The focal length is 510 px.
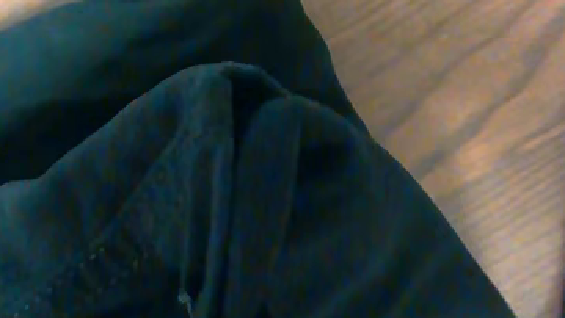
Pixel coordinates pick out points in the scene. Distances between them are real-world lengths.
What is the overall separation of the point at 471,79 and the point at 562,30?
4.4cm

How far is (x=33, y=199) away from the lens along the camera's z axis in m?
0.228

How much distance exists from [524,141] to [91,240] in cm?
19.8

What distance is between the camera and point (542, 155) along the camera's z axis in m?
0.239

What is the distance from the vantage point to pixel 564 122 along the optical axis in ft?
0.785

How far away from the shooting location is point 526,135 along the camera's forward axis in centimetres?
23.9

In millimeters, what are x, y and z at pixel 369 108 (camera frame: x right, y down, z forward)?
(39, -23, 241)

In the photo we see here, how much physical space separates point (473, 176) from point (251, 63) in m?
0.110

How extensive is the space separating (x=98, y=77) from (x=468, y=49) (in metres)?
0.173

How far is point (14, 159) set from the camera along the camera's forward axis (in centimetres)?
23.8

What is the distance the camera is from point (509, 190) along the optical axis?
0.239 m

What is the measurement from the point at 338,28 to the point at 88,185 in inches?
5.43

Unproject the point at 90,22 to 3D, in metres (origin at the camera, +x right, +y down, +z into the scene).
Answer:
(-0.094, -0.067, 0.235)

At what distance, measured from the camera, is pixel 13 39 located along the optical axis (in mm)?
237

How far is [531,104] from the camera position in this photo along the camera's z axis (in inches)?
9.44

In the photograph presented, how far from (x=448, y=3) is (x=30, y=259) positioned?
8.94 inches

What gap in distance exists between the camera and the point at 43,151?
0.239m

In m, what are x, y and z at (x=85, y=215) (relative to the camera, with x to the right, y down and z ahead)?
(-0.091, 0.026, 0.228)
